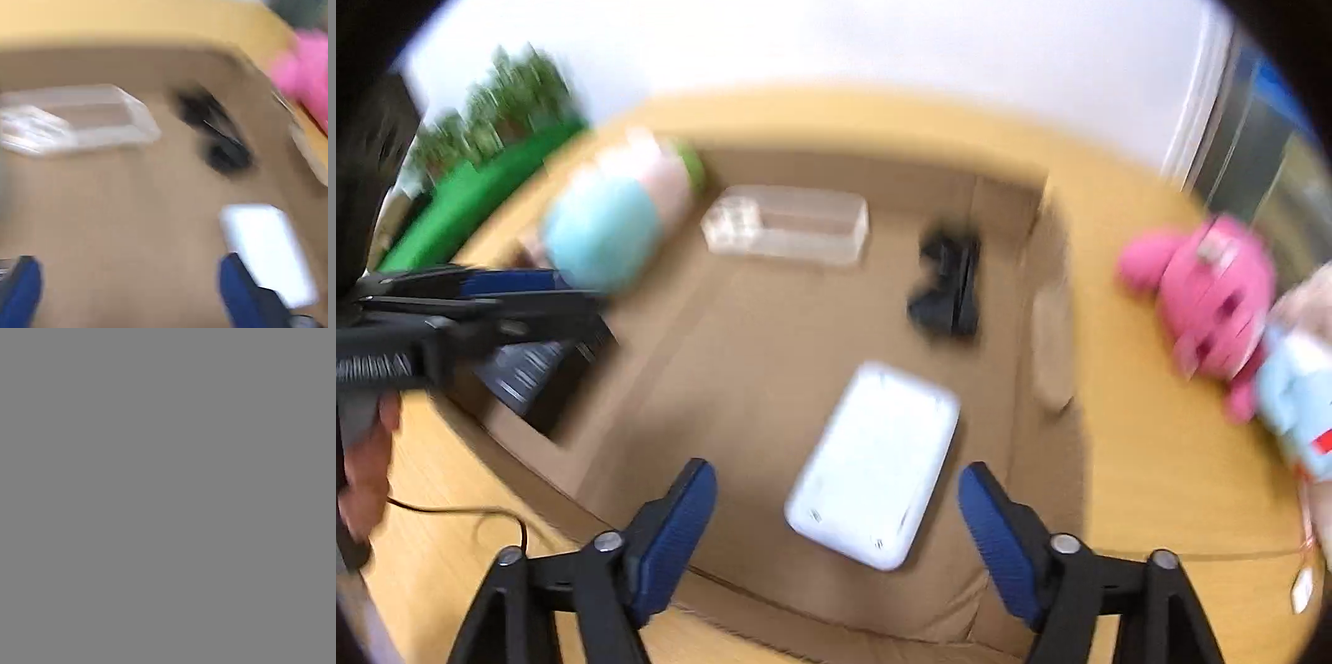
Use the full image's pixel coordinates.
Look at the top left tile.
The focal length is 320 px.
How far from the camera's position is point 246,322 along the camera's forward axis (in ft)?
0.28

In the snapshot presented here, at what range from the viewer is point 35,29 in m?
0.47

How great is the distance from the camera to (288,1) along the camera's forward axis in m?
0.97

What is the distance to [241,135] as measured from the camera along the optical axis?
16.37 inches

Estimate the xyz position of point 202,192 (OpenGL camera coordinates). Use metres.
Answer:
(0.041, -0.030, -0.336)

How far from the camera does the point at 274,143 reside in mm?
397

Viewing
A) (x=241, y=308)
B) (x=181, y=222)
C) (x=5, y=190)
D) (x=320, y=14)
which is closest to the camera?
(x=241, y=308)

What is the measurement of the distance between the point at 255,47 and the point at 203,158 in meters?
0.40

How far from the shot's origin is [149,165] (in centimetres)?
33.8

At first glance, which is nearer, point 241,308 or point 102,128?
point 241,308

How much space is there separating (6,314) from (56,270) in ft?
0.58

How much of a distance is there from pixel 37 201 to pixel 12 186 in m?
0.03

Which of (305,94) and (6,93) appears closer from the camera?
(6,93)

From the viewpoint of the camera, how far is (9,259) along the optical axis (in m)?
0.23

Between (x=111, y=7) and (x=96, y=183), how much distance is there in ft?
1.46

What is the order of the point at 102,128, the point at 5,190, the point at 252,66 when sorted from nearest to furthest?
1. the point at 5,190
2. the point at 102,128
3. the point at 252,66

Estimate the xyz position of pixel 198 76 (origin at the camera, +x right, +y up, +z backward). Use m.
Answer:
(0.049, 0.123, -0.441)

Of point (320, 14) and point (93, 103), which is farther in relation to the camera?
point (320, 14)

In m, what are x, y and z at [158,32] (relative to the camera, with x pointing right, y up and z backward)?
(-0.006, 0.242, -0.561)

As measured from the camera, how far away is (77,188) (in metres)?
0.29

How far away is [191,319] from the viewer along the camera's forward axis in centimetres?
24.6

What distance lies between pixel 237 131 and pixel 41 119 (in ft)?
0.77

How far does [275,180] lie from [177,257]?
0.17 m
